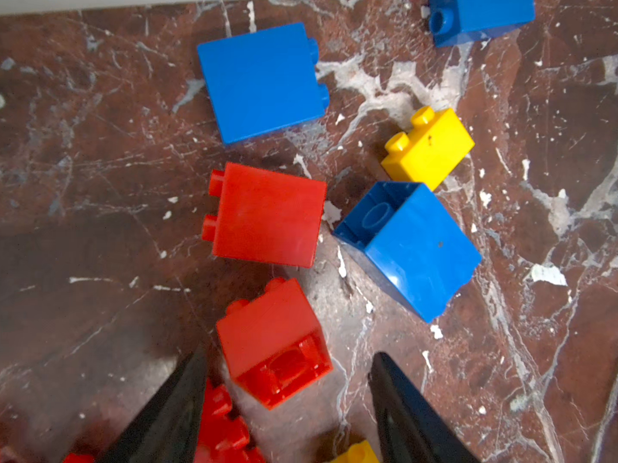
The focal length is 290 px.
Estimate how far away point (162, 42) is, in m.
0.107
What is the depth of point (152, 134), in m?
0.110
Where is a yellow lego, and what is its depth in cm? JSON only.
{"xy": [427, 151], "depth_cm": 11.9}
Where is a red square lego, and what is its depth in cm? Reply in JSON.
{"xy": [264, 226], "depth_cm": 10.7}
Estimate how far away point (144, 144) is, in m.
0.109
